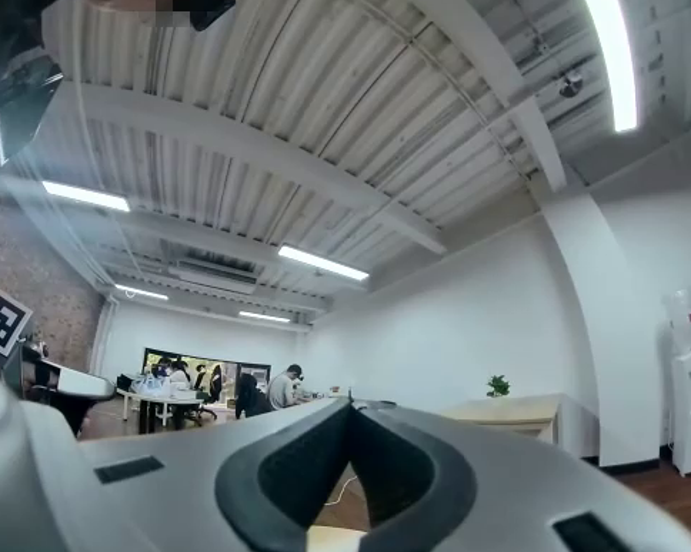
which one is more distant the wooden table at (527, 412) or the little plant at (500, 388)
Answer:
The little plant sits farther back.
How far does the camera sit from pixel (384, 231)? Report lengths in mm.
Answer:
Looks like 2850 millimeters.
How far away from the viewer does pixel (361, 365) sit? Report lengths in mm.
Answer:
3511 millimeters or so.
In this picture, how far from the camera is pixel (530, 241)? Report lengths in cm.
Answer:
That's 180.4 centimeters.
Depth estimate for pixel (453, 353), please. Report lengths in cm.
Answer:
Its depth is about 225.8 centimeters.
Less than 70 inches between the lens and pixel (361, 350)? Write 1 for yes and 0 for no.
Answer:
0
